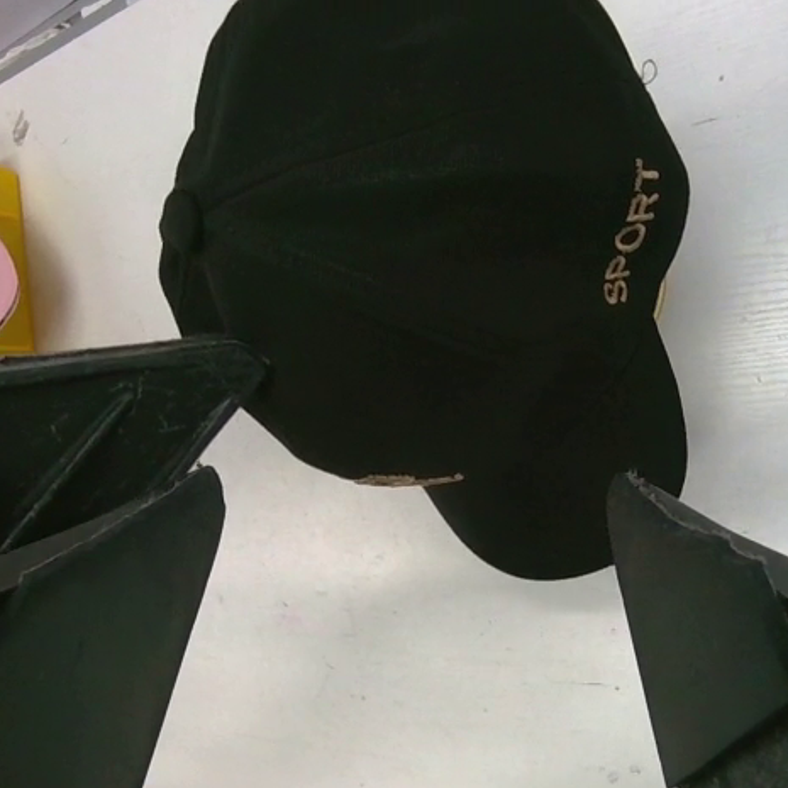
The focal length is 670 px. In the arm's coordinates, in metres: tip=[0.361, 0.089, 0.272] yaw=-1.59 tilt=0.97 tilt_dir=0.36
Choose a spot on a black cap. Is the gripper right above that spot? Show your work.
Black cap: pixel (427, 205)
Spot straight below the gripper: (645, 440)
Offset right in the image ≈ -0.009 m
Offset up in the image ≈ 0.071 m
Image right, in the arm's axes = (cos(yaw), sin(yaw)) = (cos(-1.59), sin(-1.59)) = (-0.019, -1.000)
Image up, in the arm's axes = (-sin(yaw), cos(yaw)) = (1.000, -0.019)
Move = offset right × image right + offset up × image up = -0.009 × (-0.019, -1.000) + 0.071 × (1.000, -0.019) = (0.071, 0.008) m
New position = tip + move = (0.361, 0.089) + (0.071, 0.008) = (0.432, 0.097) m
Length of the move = √(0.071² + 0.008²) = 0.071 m
Lined up (within 0.02 m)? 0.071 ≥ 0.02, so no
